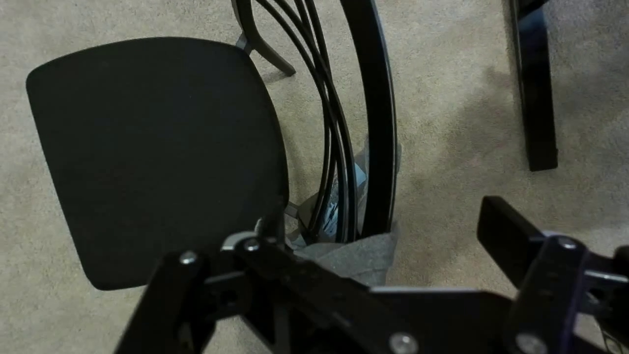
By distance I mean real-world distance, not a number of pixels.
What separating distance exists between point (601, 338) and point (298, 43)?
1347 mm

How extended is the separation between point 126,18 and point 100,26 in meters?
0.087

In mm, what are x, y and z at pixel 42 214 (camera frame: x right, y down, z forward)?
(-891, 118, 1172)

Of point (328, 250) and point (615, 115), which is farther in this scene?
point (615, 115)

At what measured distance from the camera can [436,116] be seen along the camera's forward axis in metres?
1.119

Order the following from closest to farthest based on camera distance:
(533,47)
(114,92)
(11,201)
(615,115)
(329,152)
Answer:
(329,152), (114,92), (533,47), (615,115), (11,201)

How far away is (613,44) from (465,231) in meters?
0.711

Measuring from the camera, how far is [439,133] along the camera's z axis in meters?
1.123

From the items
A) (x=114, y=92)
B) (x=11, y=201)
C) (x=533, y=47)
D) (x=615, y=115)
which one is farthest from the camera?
(x=11, y=201)

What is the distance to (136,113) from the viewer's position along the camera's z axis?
25.59 inches

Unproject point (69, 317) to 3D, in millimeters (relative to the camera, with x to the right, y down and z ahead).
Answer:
(-820, 464, 1194)

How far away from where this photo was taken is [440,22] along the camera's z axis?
3.592 ft

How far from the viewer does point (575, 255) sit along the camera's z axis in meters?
0.109

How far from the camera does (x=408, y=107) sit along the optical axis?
3.672ft

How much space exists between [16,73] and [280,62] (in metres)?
0.875

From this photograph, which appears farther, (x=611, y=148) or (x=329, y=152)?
(x=611, y=148)

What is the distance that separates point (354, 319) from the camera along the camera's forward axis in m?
0.075

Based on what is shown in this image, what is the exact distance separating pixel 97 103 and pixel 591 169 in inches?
52.58

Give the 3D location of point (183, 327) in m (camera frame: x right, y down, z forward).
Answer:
(-0.031, 0.034, 0.083)

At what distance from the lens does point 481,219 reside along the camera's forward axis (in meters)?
0.160

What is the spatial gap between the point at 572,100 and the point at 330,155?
3.357 ft

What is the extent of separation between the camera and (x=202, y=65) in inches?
26.07

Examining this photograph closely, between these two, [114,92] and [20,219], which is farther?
[20,219]
